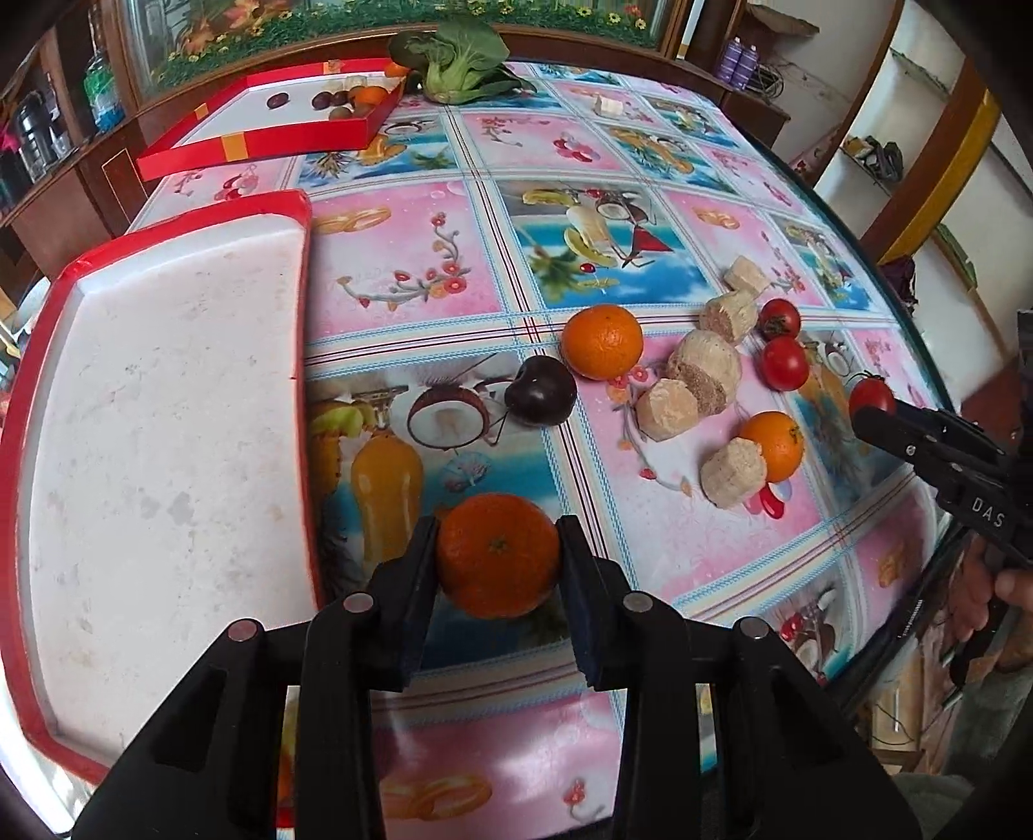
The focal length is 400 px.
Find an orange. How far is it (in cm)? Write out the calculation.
Pixel: (496, 541)
Edge pixels: (436, 556), (559, 556)
Size in pixels = 559 − 436 = 123 px
Actual size ≈ 3.3 cm
Distance = focal length × actual size ÷ size in pixels = 400 × 3.3 ÷ 123 = 10.7 cm
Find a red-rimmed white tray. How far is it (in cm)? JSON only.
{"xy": [206, 339], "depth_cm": 16.0}
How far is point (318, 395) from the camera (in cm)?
16.2
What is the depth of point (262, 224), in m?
0.19
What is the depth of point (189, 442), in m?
0.14
